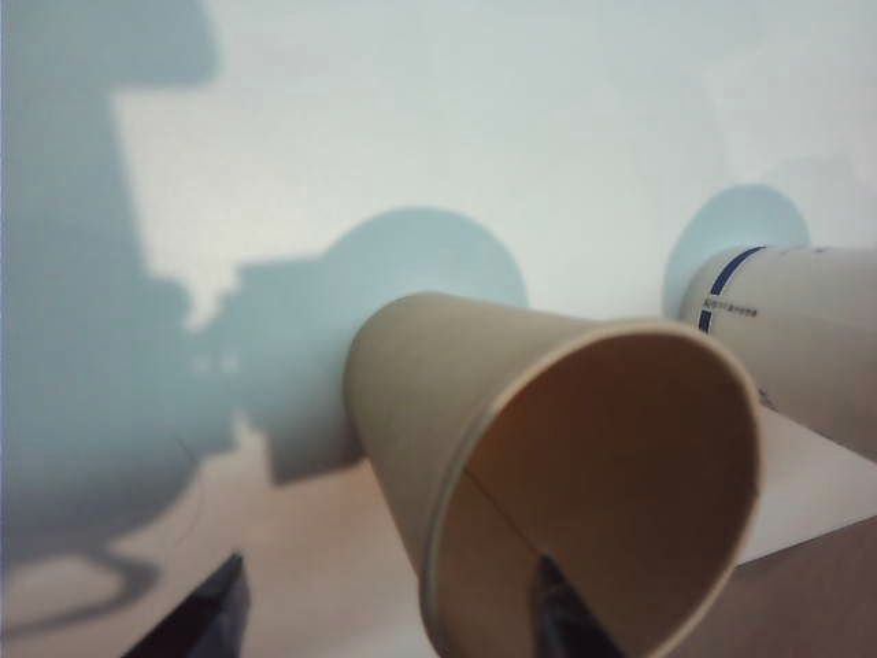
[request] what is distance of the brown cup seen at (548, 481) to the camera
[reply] 17.3 centimetres.
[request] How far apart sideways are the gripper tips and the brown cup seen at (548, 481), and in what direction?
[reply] Right by 3.6 centimetres.
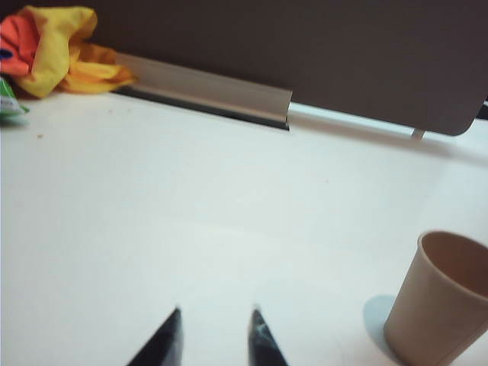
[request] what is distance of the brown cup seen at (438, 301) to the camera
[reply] 23.6 centimetres.
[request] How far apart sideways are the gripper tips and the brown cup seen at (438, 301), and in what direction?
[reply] Right by 13.6 centimetres.
